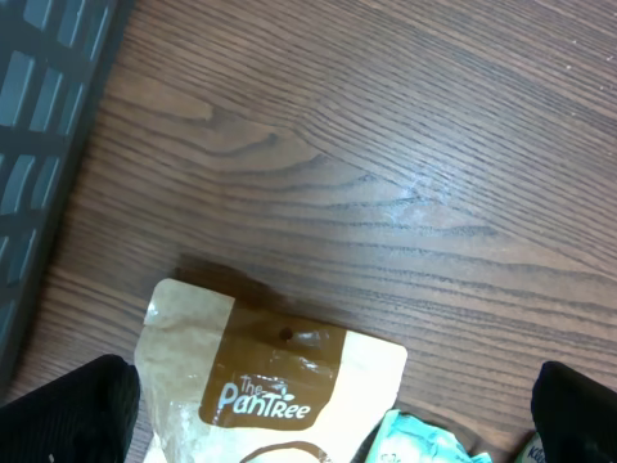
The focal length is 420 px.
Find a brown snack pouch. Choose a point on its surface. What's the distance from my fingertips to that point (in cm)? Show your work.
Where the fingertips would meet: at (326, 380), depth ≈ 9.5 cm
Brown snack pouch: at (270, 385), depth ≈ 22.7 cm
Forward = object depth − fingertip depth = 22.7 − 9.5 = 13.2 cm
Right of the fingertips ≈ -3.2 cm
Down from the fingertips ≈ 5.0 cm
Straight-line distance = √(forward² + right² + down²) = √(13.2² + (-3.2)² + 5.0²) = 14.5 cm
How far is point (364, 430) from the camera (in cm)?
25.2
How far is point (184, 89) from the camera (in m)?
0.240
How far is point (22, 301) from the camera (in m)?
0.212
